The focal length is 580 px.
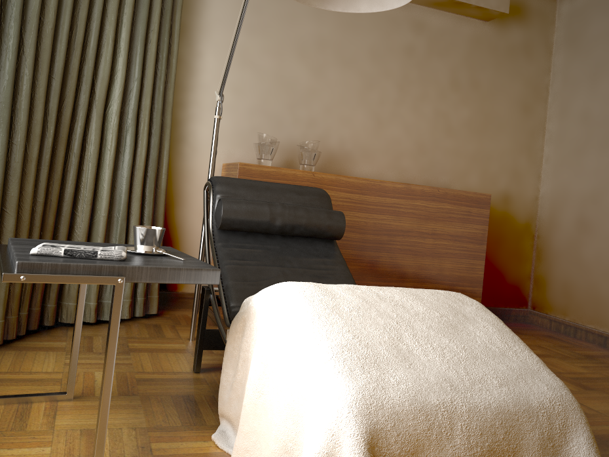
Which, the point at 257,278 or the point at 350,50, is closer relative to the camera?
the point at 257,278

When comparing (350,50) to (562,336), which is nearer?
(350,50)

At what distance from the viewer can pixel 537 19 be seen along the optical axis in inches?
169

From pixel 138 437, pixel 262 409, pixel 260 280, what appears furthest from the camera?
pixel 260 280

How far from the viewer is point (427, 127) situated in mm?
4027

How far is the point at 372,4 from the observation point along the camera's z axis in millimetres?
1960

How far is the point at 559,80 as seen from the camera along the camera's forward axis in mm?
4282

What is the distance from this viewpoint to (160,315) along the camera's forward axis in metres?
3.29

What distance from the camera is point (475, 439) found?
1199 millimetres

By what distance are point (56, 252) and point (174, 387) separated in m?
0.87

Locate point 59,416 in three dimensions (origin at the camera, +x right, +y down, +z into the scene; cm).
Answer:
(-74, 57, 181)

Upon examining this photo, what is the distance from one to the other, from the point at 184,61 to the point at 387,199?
1478mm

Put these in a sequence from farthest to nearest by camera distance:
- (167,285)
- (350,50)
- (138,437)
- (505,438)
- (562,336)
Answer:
(562,336)
(350,50)
(167,285)
(138,437)
(505,438)

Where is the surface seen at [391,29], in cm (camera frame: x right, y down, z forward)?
(60, -136, 387)

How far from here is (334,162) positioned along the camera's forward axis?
3.80 meters

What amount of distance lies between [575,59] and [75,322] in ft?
12.6

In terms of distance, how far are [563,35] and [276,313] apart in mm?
3828

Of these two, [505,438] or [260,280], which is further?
[260,280]

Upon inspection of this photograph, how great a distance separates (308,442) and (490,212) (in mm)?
3406

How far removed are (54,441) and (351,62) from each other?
2.90 meters

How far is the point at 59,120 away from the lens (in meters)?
2.58

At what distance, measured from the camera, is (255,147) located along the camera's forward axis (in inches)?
130

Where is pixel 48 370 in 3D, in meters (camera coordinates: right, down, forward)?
(-0.95, 0.53, 2.20)
